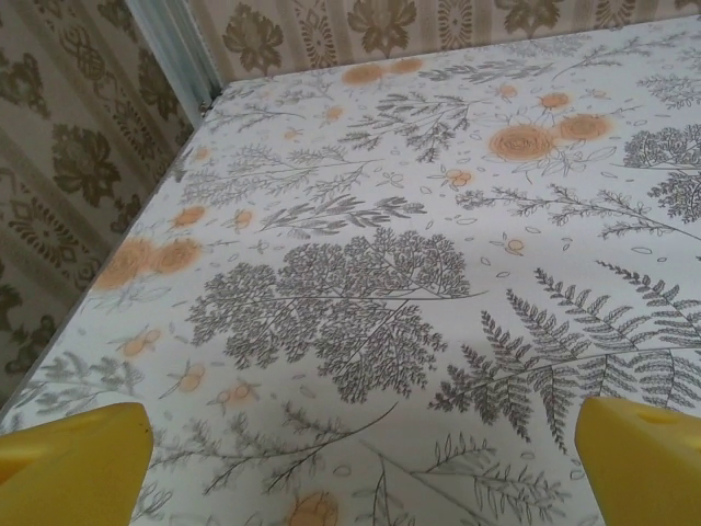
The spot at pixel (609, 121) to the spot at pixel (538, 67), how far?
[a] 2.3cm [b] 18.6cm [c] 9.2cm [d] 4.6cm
[c]
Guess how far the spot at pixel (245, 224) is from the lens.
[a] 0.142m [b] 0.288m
[b]
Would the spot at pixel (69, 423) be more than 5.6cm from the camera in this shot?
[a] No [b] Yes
[b]
